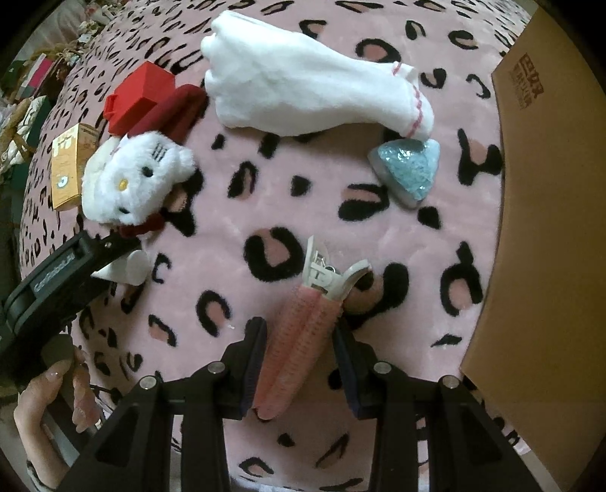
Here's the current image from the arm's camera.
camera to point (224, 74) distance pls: It's 86 millimetres away.
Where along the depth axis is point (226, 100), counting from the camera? I'd say 102 millimetres.
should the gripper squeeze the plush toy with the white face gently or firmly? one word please gently
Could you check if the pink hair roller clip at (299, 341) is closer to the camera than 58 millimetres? No.
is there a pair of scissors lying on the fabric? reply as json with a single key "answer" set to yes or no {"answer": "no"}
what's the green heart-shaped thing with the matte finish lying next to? it's actually a shiny light blue piece, and it's lying next to the white fabric item.
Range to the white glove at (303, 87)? The camera is 81 millimetres from the white glove at (303, 87).
